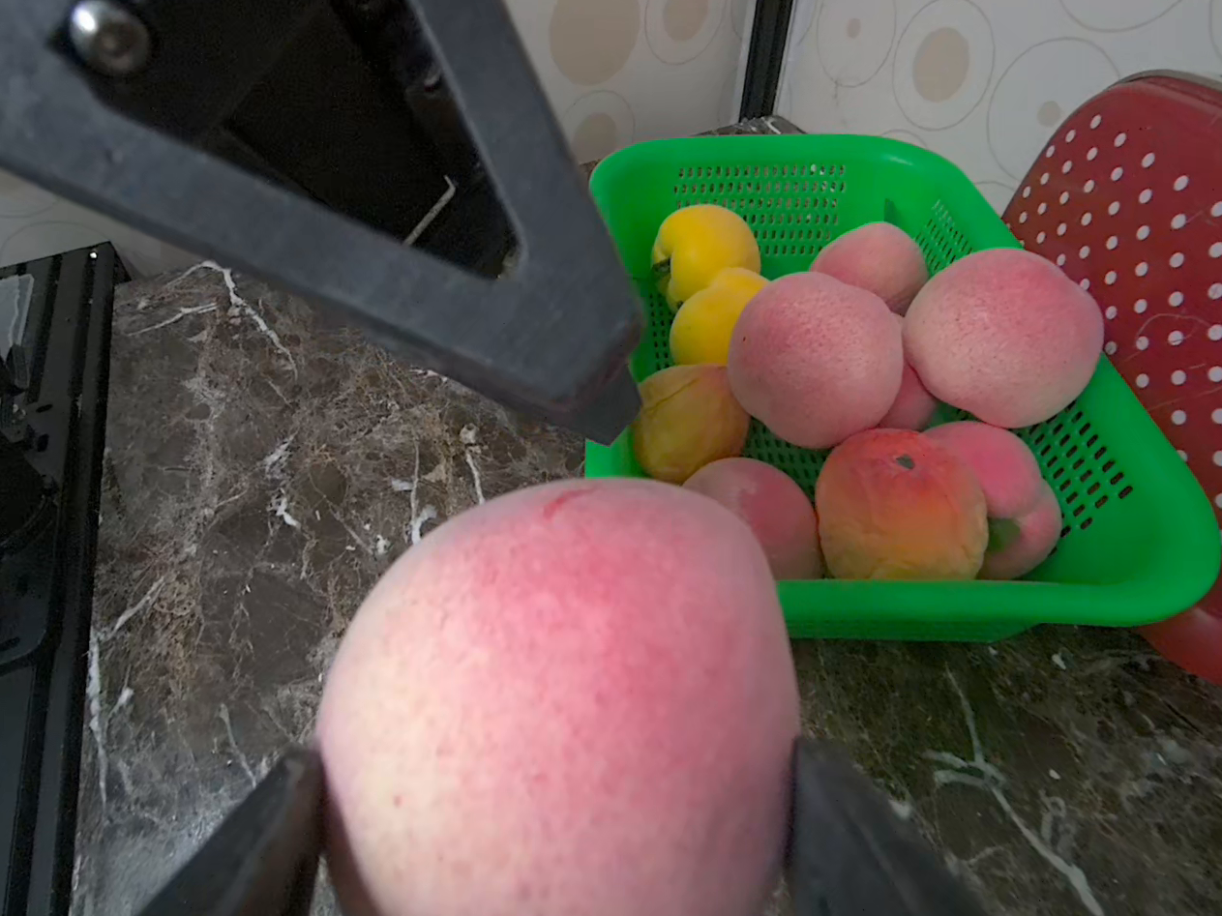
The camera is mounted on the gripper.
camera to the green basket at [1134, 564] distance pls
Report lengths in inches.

10.9 in

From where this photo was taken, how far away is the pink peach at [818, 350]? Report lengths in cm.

30.1 cm

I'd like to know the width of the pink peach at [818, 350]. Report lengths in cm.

7.9 cm

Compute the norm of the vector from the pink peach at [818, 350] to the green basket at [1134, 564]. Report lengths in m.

0.154 m

